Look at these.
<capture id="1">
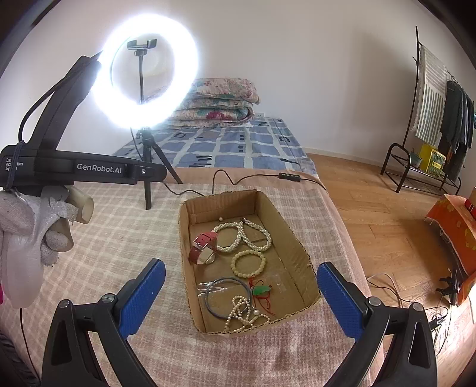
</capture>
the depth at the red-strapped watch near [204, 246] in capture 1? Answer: 27.4 cm
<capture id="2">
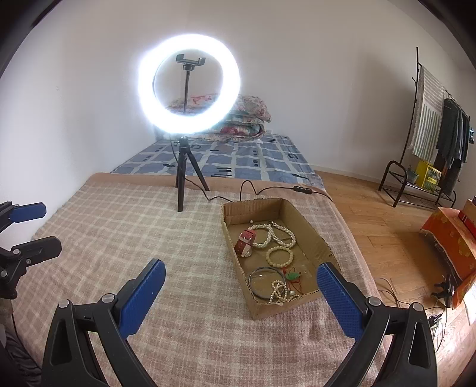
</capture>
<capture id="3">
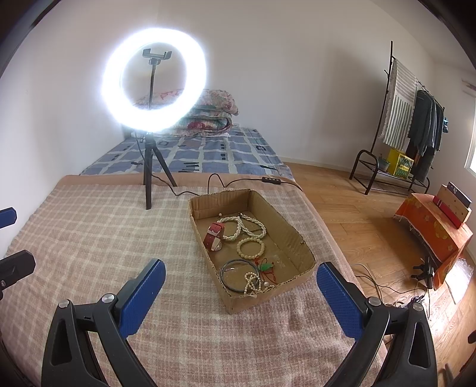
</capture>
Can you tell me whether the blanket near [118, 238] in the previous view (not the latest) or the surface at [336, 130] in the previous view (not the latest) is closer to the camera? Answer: the blanket near [118, 238] in the previous view (not the latest)
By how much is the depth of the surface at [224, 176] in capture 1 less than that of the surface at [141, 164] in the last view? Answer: 15.0 cm
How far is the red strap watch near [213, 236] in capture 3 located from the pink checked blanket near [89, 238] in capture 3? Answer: 31.5 cm
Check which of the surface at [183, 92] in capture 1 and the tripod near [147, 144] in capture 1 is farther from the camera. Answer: the tripod near [147, 144] in capture 1
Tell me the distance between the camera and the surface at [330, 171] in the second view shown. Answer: 174.3 cm
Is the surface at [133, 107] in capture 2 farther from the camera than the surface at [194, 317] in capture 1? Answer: yes
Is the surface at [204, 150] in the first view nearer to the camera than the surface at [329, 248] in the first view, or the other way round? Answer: the surface at [329, 248] in the first view
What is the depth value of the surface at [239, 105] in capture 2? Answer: 102.1 cm
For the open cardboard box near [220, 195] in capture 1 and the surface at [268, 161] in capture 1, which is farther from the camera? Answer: the surface at [268, 161] in capture 1
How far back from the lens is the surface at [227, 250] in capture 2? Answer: 38.9 cm
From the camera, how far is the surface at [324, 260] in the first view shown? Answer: 31.2 cm
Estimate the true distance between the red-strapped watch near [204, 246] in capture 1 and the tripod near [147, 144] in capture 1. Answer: 30.7 cm
